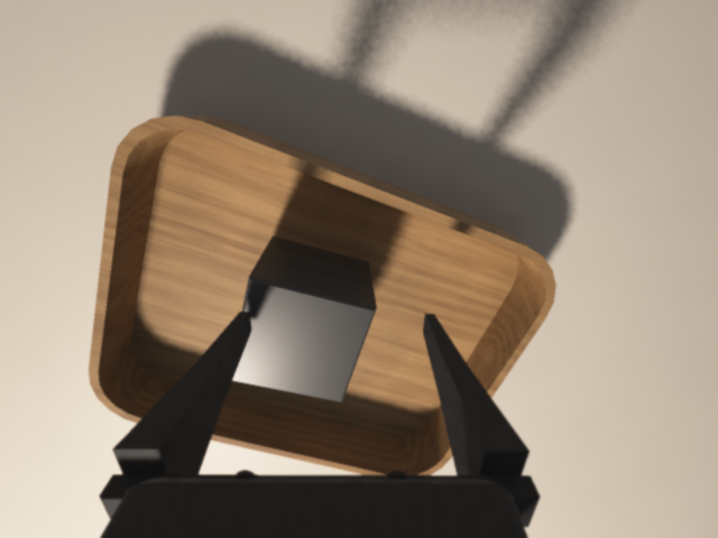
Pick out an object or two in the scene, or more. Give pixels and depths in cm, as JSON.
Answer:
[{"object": "cube", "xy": [305, 319], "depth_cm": 15.9}, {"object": "tray", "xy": [209, 249], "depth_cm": 20.5}]

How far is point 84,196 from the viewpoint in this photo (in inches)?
7.60

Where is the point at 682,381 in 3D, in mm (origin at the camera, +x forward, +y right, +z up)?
(266, 245, -85)

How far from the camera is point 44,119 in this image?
17.7cm

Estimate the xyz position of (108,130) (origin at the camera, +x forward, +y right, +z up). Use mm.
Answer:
(180, -129, 71)

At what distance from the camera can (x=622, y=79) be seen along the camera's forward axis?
0.594 feet

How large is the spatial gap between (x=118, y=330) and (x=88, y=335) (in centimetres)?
4.5

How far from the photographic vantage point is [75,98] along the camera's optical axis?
0.571 feet

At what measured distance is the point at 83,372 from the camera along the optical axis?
23.9 centimetres

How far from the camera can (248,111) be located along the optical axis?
0.589 ft

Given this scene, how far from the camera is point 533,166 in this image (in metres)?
0.197

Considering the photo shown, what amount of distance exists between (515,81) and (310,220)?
0.424 feet

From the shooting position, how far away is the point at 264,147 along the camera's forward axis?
0.153 m

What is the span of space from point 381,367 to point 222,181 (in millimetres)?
156

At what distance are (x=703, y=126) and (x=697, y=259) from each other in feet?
0.275

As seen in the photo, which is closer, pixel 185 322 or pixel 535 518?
pixel 185 322

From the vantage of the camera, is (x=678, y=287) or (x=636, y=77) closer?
(x=636, y=77)

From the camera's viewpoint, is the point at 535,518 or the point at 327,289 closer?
the point at 327,289
